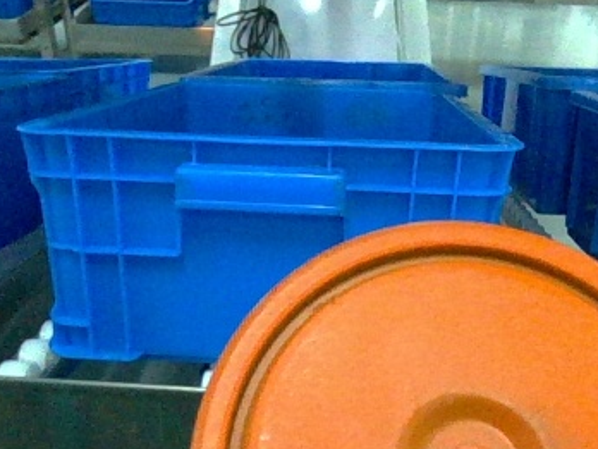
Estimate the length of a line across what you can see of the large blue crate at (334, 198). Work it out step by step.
Actual size ≈ 30.3 cm
Opposite edges: (48, 242), (507, 173)
Size in pixels = √((507 − 48)² + (242 − 173)²) = 464 px
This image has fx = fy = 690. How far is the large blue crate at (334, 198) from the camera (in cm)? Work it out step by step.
Distance from the camera = focal length × actual size ÷ size in pixels = 690 × 30.3 ÷ 464 = 45.1 cm
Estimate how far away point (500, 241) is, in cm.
6.5
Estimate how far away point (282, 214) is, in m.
0.437
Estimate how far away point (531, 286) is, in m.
0.065
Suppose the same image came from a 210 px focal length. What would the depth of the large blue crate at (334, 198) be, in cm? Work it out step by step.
Distance from the camera = focal length × actual size ÷ size in pixels = 210 × 30.3 ÷ 464 = 13.7 cm
